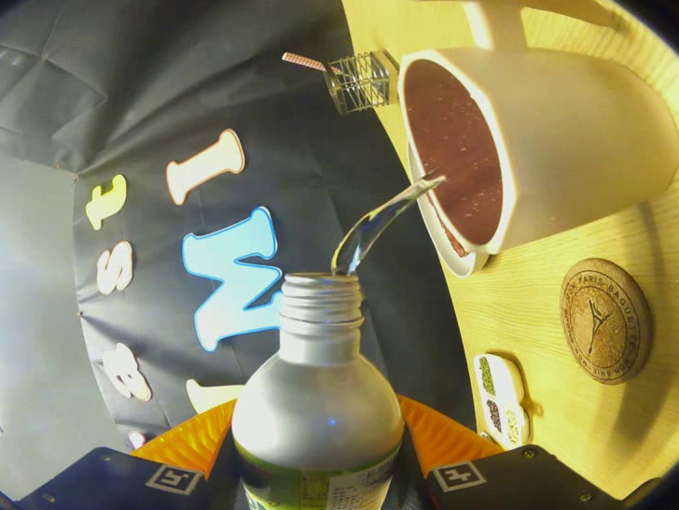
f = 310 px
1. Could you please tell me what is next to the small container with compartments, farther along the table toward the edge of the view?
A round cork coaster is next to the small compartment container.
2. How far does point (291, 308) lie from the point of view of this shot?
Its depth is about 9.5 centimeters.
3. Where along the depth axis is the bottle near (318, 430), counting from the camera?
Estimated at 7.8 centimeters.
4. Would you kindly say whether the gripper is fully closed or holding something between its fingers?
Partly open, holding a bottle
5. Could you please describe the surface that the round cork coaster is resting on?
A light wooden table
